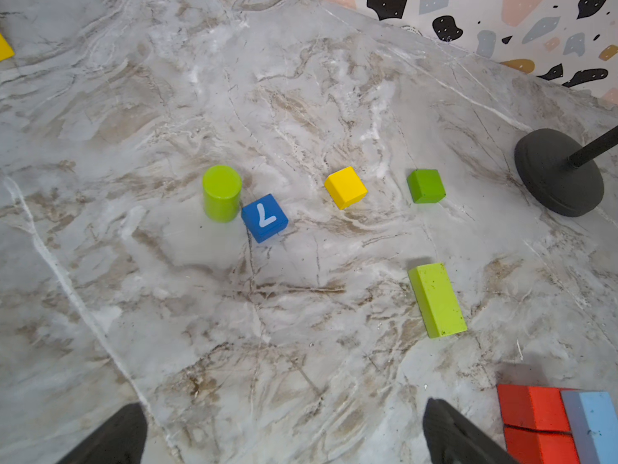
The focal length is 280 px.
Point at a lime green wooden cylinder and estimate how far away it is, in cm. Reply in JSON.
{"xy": [220, 179], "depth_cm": 21.9}
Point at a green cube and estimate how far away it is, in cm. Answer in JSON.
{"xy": [427, 188], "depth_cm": 29.1}
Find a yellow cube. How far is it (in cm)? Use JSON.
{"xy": [346, 188], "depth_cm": 27.0}
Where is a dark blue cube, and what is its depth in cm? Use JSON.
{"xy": [265, 219], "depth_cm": 24.1}
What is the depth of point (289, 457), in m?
0.20
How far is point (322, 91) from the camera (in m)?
0.33
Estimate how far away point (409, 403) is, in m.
0.23
